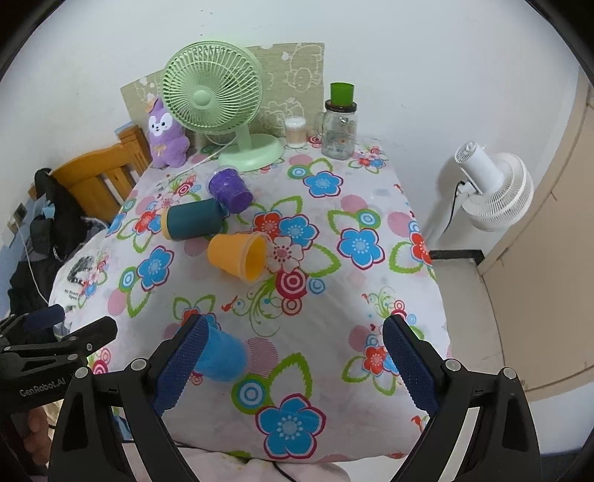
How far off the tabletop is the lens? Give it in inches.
About 12.0 in
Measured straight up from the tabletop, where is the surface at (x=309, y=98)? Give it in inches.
About 4.6 in
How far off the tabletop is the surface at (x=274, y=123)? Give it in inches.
About 1.7 in
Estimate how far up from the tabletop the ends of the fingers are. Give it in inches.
About 7.0 in
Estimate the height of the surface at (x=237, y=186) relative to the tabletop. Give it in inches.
About 2.1 in
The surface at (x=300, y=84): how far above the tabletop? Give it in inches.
About 6.3 in
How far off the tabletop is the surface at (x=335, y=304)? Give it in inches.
About 0.0 in
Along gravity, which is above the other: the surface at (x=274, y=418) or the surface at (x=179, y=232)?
The surface at (x=179, y=232)
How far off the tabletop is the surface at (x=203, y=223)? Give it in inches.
About 1.4 in
